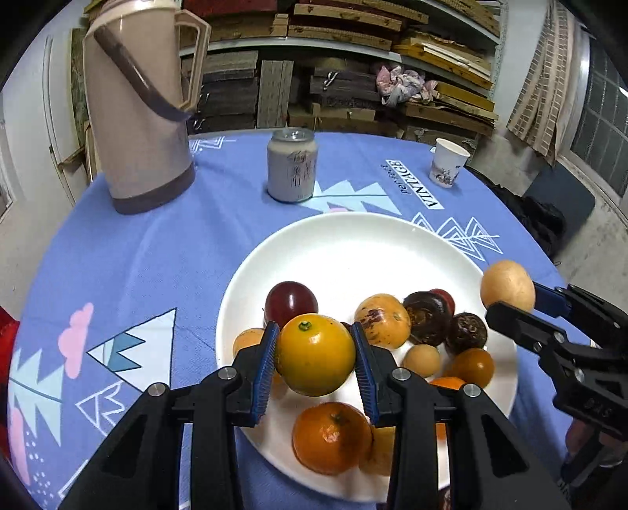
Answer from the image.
Tell me by how much the point at column 274, row 104 is farther from the camera than the point at column 276, row 321.
[a] 54 inches [b] 35 inches
[b] 35 inches
How far is the point at column 389, row 357 from me, looking through this camera?
[a] 6 inches [b] 2 inches [c] 9 inches [d] 3 inches
[d] 3 inches
Please determine whether the point at column 408, row 299 is closer to the camera than the point at column 340, row 458.
[a] Yes [b] No
[b] No
